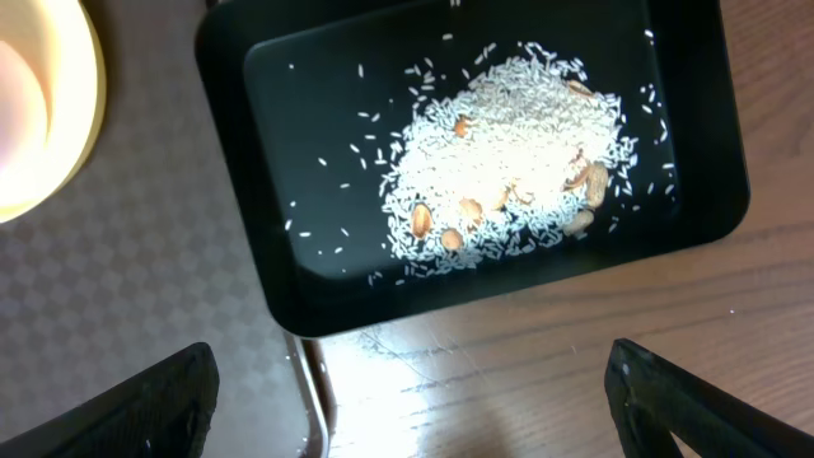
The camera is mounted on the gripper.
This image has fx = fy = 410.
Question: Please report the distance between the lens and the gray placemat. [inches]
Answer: 10.4

